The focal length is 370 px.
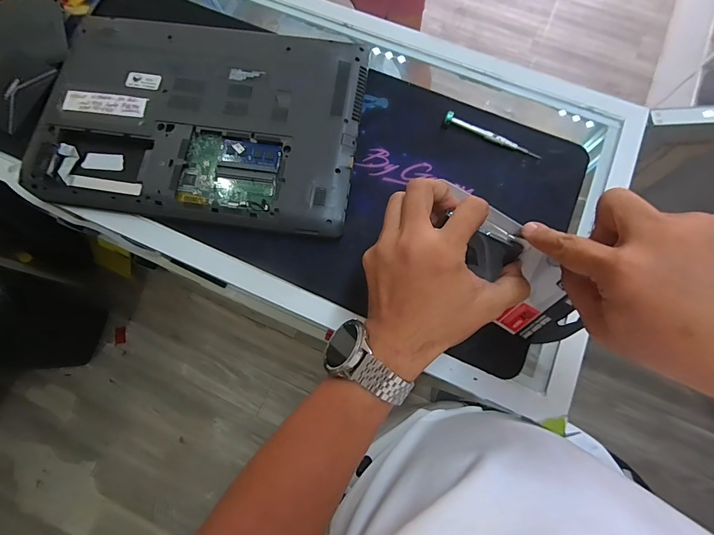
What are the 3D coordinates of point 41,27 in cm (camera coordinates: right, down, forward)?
(-41.4, -31.5, 48.1)

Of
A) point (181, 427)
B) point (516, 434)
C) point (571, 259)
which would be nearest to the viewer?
point (571, 259)

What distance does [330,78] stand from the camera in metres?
0.443

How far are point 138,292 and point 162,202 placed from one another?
1.161m

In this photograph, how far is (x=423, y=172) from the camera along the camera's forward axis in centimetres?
44.2

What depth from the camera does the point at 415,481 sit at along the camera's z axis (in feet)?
1.021

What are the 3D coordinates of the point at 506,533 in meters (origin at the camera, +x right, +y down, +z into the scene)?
(0.095, 0.168, 0.239)

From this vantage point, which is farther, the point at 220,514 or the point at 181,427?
the point at 181,427

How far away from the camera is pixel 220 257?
1.348 ft

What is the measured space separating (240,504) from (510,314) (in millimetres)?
289

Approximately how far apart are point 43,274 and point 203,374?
0.599 metres

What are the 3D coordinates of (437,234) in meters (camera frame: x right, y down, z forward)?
(0.059, -0.024, 0.272)

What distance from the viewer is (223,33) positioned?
0.458 metres

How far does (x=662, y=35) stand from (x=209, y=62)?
2263mm

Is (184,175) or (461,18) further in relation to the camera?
(461,18)

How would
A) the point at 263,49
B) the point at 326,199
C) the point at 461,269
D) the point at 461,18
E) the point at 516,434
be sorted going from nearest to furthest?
1. the point at 461,269
2. the point at 516,434
3. the point at 326,199
4. the point at 263,49
5. the point at 461,18

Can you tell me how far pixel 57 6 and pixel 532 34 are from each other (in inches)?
78.75

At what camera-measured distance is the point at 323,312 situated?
39.8 centimetres

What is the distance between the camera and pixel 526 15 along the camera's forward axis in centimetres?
183.8

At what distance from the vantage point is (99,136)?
436mm

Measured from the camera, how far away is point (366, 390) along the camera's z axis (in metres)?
0.273

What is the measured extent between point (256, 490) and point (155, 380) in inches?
49.31

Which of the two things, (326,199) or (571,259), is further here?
(326,199)
